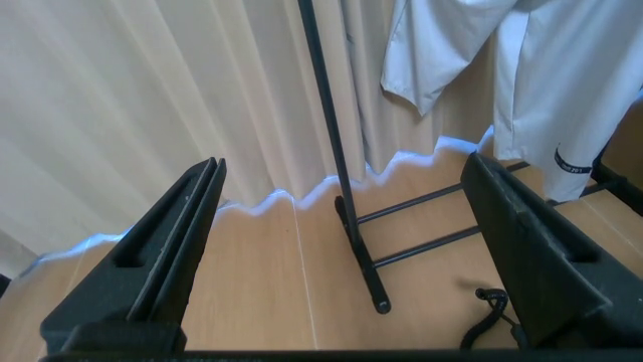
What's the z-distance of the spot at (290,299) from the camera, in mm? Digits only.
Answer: 911
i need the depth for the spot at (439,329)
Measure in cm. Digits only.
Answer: 77.3
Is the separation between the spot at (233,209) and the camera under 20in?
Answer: No
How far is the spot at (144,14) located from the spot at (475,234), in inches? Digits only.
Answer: 38.5
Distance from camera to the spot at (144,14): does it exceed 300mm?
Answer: Yes
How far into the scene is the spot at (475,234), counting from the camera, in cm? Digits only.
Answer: 91.5
